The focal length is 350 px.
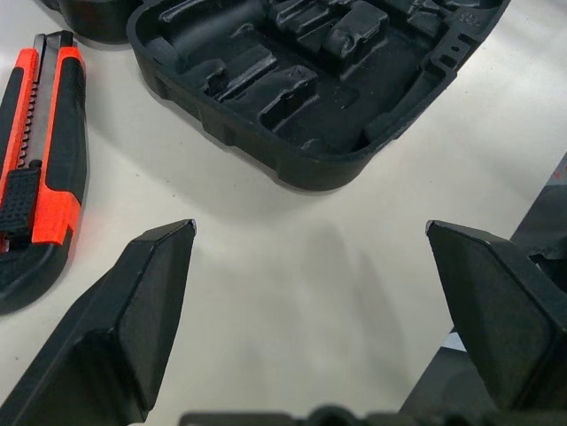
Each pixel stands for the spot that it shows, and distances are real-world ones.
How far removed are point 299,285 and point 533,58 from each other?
234 mm

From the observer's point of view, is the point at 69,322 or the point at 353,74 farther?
the point at 353,74

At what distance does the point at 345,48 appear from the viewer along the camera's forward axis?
0.188m

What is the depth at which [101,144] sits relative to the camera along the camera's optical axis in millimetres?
152

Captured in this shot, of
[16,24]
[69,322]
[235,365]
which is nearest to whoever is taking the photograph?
[69,322]

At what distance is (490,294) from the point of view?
0.074 meters

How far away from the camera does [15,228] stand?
119 millimetres

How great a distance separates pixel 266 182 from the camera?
152 millimetres

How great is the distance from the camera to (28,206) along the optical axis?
12.4cm

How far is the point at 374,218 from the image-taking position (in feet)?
0.501

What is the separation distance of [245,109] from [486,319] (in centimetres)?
11.9

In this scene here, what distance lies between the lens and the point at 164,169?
14.8 centimetres

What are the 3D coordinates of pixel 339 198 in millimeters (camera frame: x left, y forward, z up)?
(-25, 155, 7)

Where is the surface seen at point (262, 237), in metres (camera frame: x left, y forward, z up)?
(0.008, 0.140, -0.009)

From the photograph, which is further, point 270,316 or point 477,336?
point 270,316

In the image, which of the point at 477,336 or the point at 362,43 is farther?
the point at 362,43

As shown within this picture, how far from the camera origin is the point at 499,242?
0.078m

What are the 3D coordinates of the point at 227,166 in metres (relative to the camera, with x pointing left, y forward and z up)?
(0.024, 0.153, 0.021)

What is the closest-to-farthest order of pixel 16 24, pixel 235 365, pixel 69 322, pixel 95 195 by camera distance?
pixel 69 322
pixel 235 365
pixel 95 195
pixel 16 24

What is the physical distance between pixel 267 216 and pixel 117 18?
0.131m

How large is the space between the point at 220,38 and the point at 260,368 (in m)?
0.169

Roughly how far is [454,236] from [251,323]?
0.240ft

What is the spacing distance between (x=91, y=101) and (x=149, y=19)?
1.92 inches
